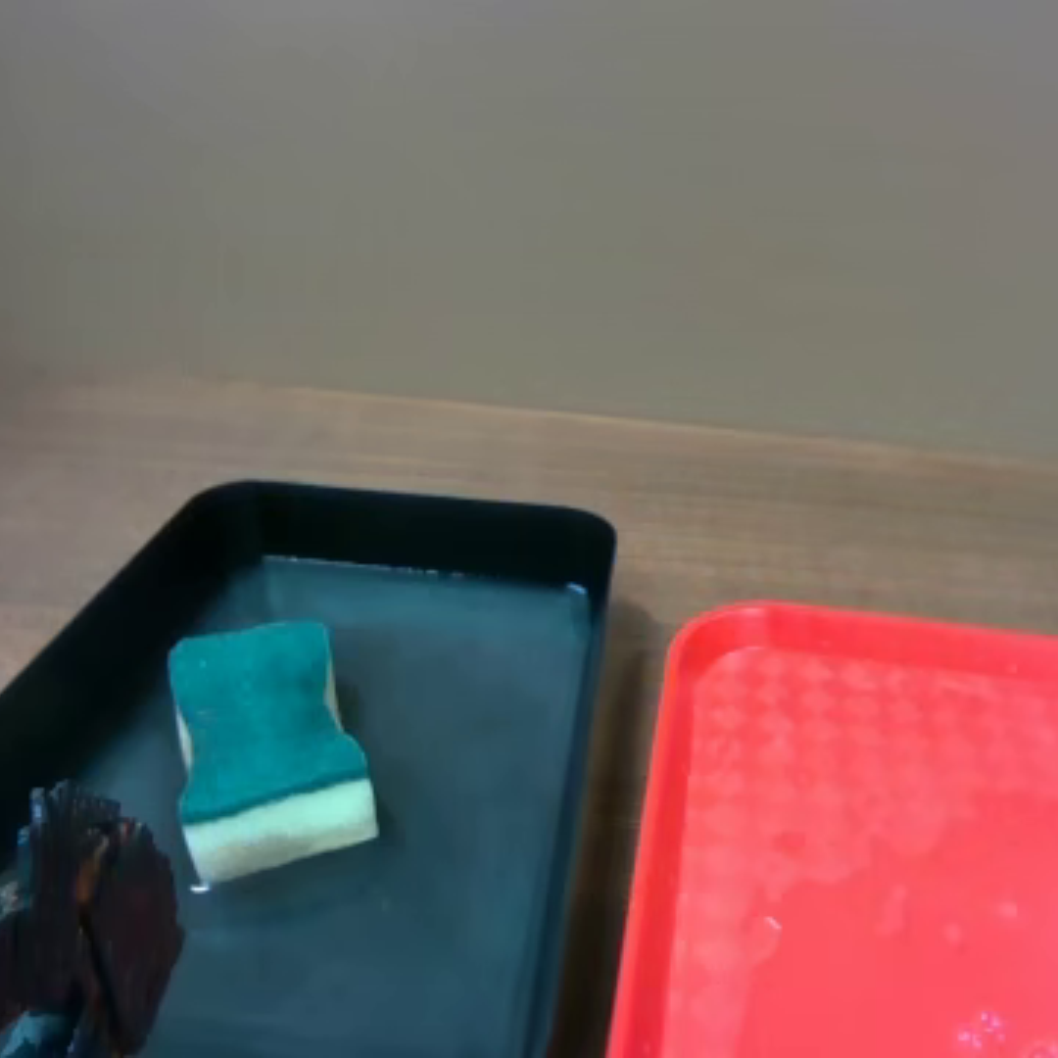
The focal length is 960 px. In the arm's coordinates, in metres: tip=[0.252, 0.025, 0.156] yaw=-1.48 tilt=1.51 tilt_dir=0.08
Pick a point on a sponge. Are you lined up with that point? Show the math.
Sponge: at (277, 792)
Spot straight below the gripper: below the picture
Gap right in the picture ~ -0.095 m
Gap up in the picture ~ 0.139 m
Picture right, in the arm's axes = (cos(yaw), sin(yaw)) = (cos(-1.48), sin(-1.48)) = (0.091, -0.996)
Picture up, in the arm's axes = (-sin(yaw), cos(yaw)) = (0.996, 0.091)
Move = gap right * picture right + gap up * picture up = -0.095 * (0.091, -0.996) + 0.139 * (0.996, 0.091) = (0.130, 0.107) m
New position = tip + move = (0.252, 0.025) + (0.130, 0.107) = (0.382, 0.132) m
Length of the move = sqrt(0.130**2 + 0.107**2) = 0.168 m
Lined up (within 0.02 m)? 0.168 >= 0.02, so no
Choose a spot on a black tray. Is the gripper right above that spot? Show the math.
Black tray: at (377, 950)
Spot straight below the gripper: below the picture
Gap right in the picture ~ -0.061 m
Gap up in the picture ~ 0.110 m
Picture right, in the arm's axes = (cos(yaw), sin(yaw)) = (cos(-1.48), sin(-1.48)) = (0.091, -0.996)
Picture up, in the arm's axes = (-sin(yaw), cos(yaw)) = (0.996, 0.091)
Move = gap right * picture right + gap up * picture up = -0.061 * (0.091, -0.996) + 0.110 * (0.996, 0.091) = (0.104, 0.071) m
New position = tip + move = (0.252, 0.025) + (0.104, 0.071) = (0.356, 0.096) m
Length of the move = sqrt(0.104**2 + 0.071**2) = 0.126 m
Lined up (within 0.02 m)? 0.126 >= 0.02, so no
